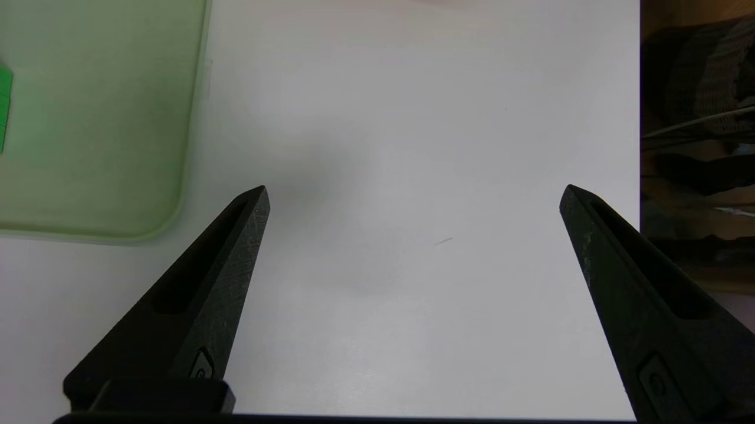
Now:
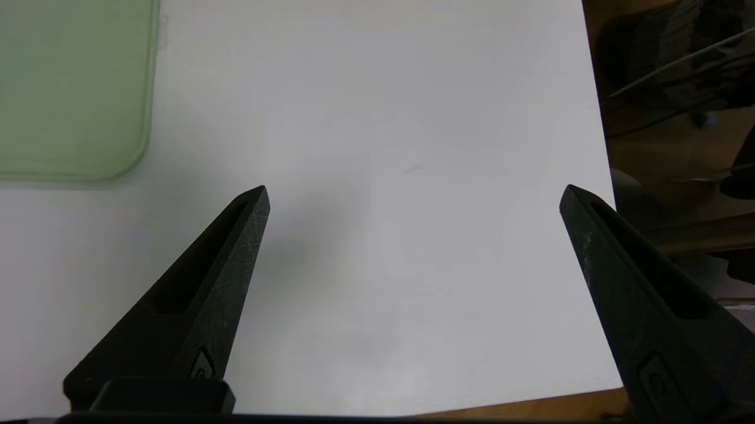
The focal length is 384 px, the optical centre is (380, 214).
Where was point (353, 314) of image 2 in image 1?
[371, 385]
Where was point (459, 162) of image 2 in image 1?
[491, 235]
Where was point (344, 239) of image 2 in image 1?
[369, 309]
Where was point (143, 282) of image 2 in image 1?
hidden
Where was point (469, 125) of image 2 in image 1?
[505, 196]
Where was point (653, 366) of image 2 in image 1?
on the gripper
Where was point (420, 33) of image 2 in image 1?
[468, 92]
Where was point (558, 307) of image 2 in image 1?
[569, 387]
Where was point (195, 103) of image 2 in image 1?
[234, 160]
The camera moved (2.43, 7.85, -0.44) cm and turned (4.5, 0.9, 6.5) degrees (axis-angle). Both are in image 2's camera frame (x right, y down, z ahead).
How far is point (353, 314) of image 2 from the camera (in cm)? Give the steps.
Match in image 1: (371, 385)
Lens distortion: small
With the camera's turn undone = (371, 385) rotated by (-4.5, -0.9, -6.5) degrees = (386, 423)
Shift in y = 423 - 314 = 109 px
Pixels from centre = 423 - 214 = 209 px
Depth = (focal length * move down - pixels from centre * move ahead) / shift = (384 * 7.85 - 209 * (-0.44)) / 109 = (3014.4 - (-91.96)) / 109 = 3106.36 / 109 = 28.5 cm
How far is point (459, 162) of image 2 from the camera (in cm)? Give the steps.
Match in image 1: (491, 235)
Lens distortion: small
With the camera's turn undone = (491, 235) rotated by (-4.5, -0.9, -6.5) degrees = (489, 253)
Shift in y = 253 - 162 = 91 px
Pixels from centre = 253 - 214 = 39 px
Depth = (focal length * move down - pixels from centre * move ahead) / shift = (384 * 7.85 - 39 * (-0.44)) / 91 = (3014.4 - (-17.16)) / 91 = 3031.56 / 91 = 33.3 cm
